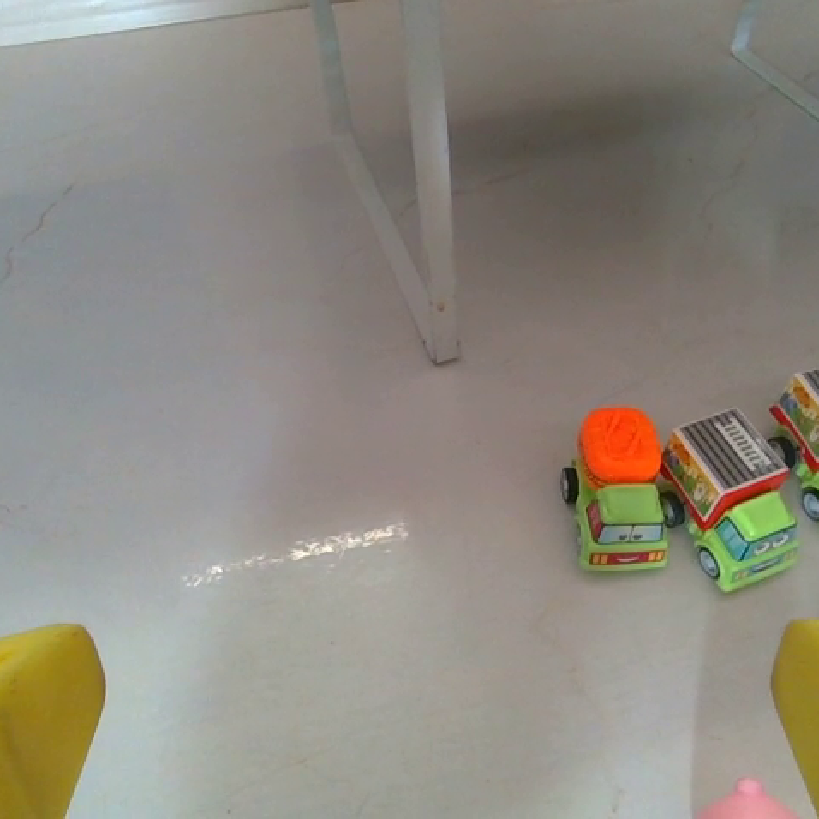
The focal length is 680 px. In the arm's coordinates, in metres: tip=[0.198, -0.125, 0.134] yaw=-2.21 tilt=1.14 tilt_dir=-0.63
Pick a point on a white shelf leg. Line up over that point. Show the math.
White shelf leg: at (432, 203)
Where the gripper would land: (448, 813)
Error right in the picture ~ 0.000 m
Error up in the picture ~ 0.173 m
Picture right, in the arm's axes = (cos(yaw), sin(yaw)) = (cos(-2.21), sin(-2.21)) = (-0.597, -0.803)
Picture up, in the arm's axes = (-sin(yaw), cos(yaw)) = (0.803, -0.597)
Move = error right * picture right + error up * picture up = 0.000 * (-0.597, -0.803) + 0.173 * (0.803, -0.597) = (0.139, -0.103) m
New position = tip + move = (0.198, -0.125) + (0.139, -0.103) = (0.337, -0.228) m
Length of the move = sqrt(0.139**2 + (-0.103)**2) = 0.173 m
Lined up to begin with (within 0.02 m)? 0.173 >= 0.02, so no
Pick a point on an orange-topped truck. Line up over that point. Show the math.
Orange-topped truck: at (621, 485)
Where the gripper would land: (448, 813)
Error right in the picture ~ 0.059 m
Error up in the picture ~ 0.089 m
Picture right, in the arm's axes = (cos(yaw), sin(yaw)) = (cos(-2.21), sin(-2.21)) = (-0.597, -0.803)
Picture up, in the arm's axes = (-sin(yaw), cos(yaw)) = (0.803, -0.597)
Move = error right * picture right + error up * picture up = 0.059 * (-0.597, -0.803) + 0.089 * (0.803, -0.597) = (0.036, -0.101) m
New position = tip + move = (0.198, -0.125) + (0.036, -0.101) = (0.234, -0.226) m
Length of the move = sqrt(0.036**2 + (-0.101)**2) = 0.107 m
Lined up to begin with (within 0.02 m)? 0.107 >= 0.02, so no
